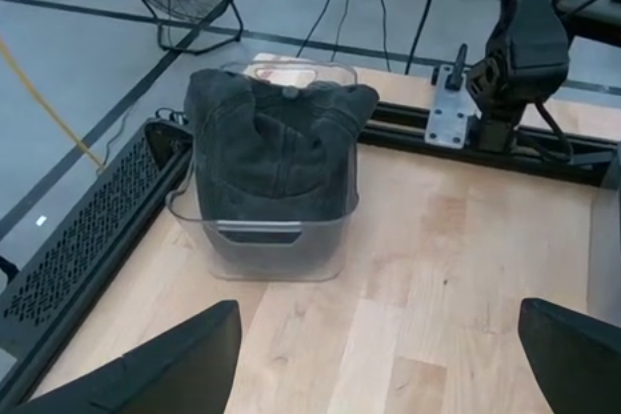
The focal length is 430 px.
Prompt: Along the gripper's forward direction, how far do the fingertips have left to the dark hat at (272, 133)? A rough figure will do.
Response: The fingertips would draw level with the dark hat at (272, 133) after a forward move of 0.33 m.

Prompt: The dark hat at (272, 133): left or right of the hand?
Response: Relative to my fingers, the dark hat at (272, 133) is on my left.

